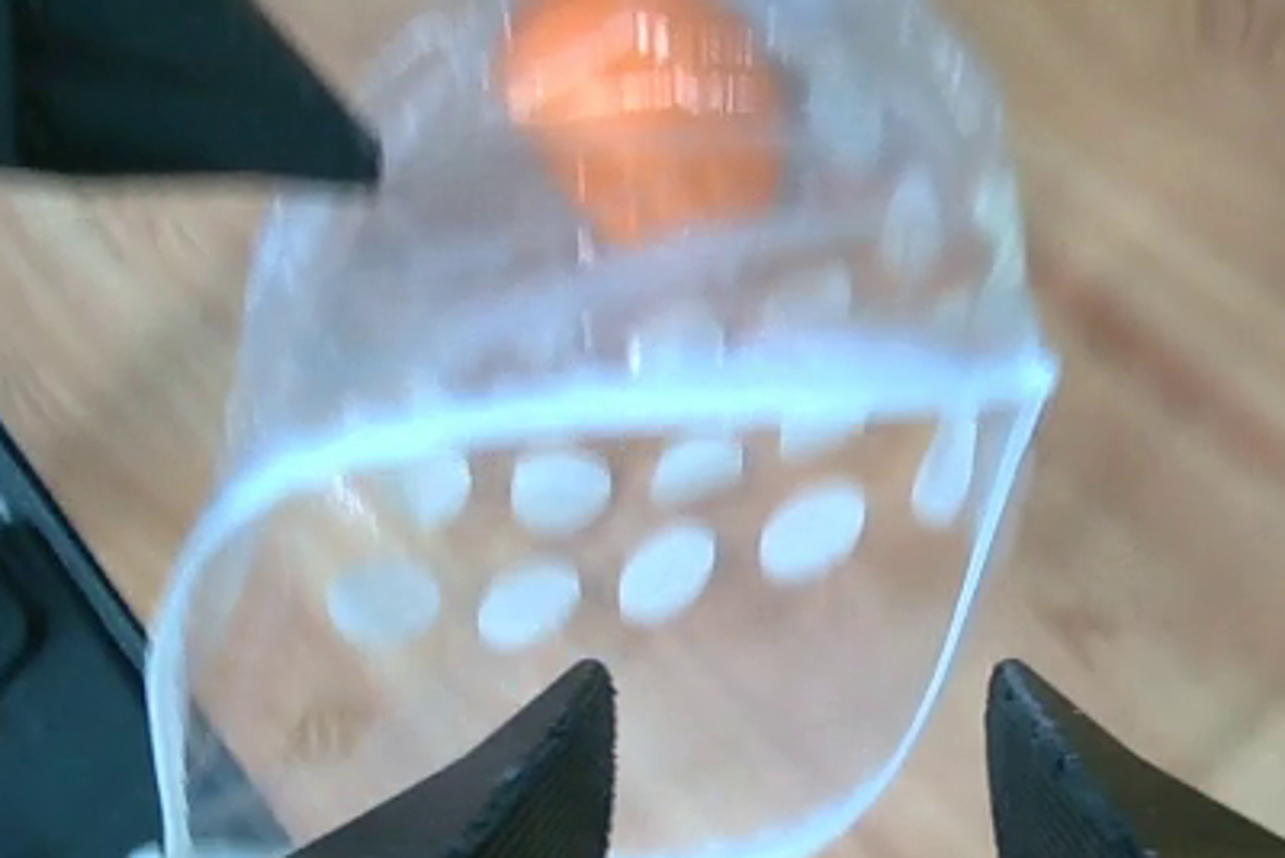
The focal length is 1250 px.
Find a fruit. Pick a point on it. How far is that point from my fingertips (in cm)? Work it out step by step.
Where the fingertips would meet: at (802, 692), depth: about 14.9 cm
Fruit: at (640, 94), depth: about 30.4 cm
Forward = object depth - fingertip depth = 30.4 - 14.9 = 15.5 cm
Right of the fingertips: about -4.1 cm
Down from the fingertips: about -12.4 cm
Distance = sqrt(forward^2 + right^2 + down^2) = sqrt(15.5^2 + (-4.1)^2 + (-12.4)^2) = 20.3 cm
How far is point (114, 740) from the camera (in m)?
0.391
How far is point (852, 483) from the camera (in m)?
0.341
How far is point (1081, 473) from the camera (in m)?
0.323
